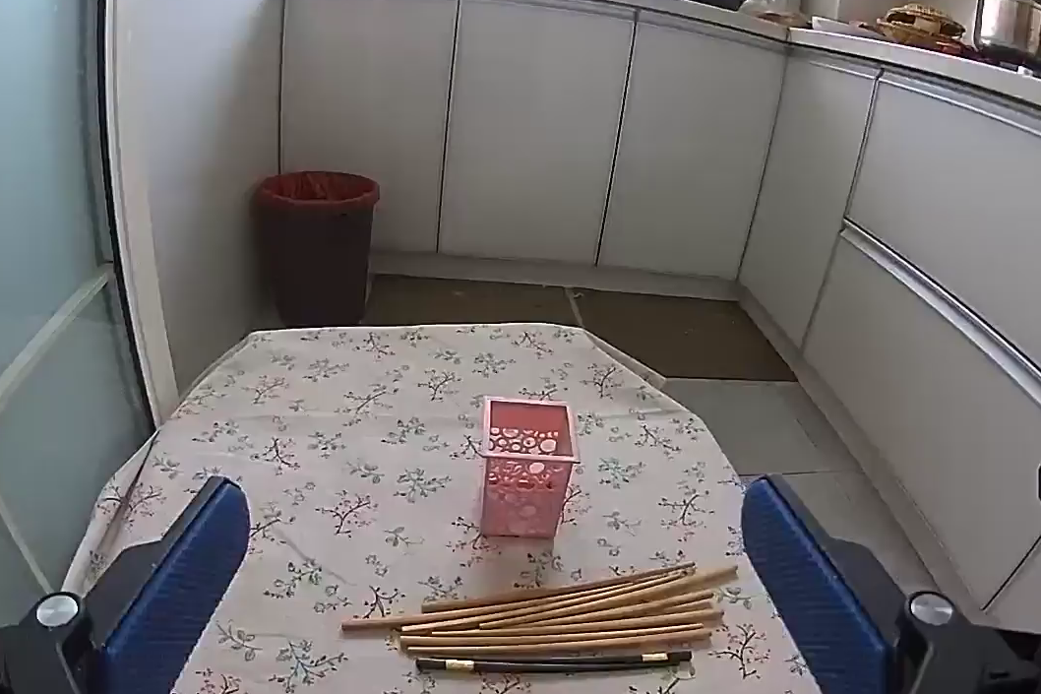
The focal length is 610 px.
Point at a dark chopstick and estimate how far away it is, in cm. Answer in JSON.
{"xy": [682, 654], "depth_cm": 40.3}
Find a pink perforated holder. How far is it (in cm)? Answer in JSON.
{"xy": [512, 498], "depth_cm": 48.8}
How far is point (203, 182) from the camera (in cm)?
93.1
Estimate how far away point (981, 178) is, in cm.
69.8
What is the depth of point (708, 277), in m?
1.579
